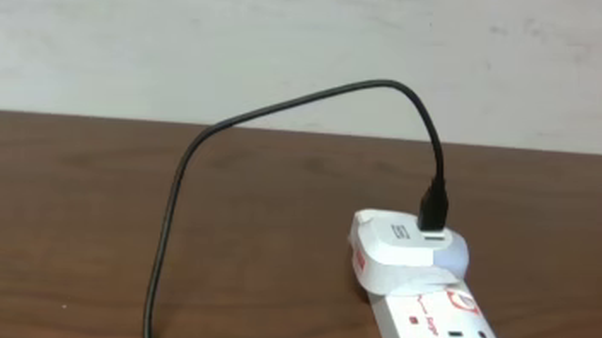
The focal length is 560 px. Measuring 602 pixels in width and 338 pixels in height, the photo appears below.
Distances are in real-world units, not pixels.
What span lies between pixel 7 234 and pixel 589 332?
1.374ft

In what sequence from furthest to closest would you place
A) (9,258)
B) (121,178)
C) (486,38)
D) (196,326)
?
1. (486,38)
2. (121,178)
3. (9,258)
4. (196,326)

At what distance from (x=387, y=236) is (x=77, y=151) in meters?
0.319

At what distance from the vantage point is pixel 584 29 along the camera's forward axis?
629mm

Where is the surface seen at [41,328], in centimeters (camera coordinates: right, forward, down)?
(-15.4, 31.2, 9.4)

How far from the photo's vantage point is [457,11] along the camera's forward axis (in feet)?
1.979

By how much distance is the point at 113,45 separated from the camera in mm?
571

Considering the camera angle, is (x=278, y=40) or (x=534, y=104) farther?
(x=534, y=104)

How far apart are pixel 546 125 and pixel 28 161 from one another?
56.9 cm

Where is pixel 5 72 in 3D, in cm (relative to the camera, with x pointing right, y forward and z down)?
(-30.6, 56.2, -10.0)

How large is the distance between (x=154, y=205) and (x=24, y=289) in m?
0.131

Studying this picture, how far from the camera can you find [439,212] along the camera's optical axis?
0.354 metres

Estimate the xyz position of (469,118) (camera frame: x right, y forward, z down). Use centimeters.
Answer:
(19.4, 66.0, -5.7)

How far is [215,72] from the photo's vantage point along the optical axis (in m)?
0.598

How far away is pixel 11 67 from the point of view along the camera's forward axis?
56.1 cm

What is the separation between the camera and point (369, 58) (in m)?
0.614

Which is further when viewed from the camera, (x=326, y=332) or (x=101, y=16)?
(x=101, y=16)

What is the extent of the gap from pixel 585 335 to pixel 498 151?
1.015 feet

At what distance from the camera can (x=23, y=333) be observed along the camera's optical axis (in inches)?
12.03

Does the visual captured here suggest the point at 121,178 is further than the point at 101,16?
No

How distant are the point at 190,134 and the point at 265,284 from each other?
9.93 inches

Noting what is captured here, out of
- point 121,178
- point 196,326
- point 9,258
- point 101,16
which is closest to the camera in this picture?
point 196,326

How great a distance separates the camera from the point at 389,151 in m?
0.609
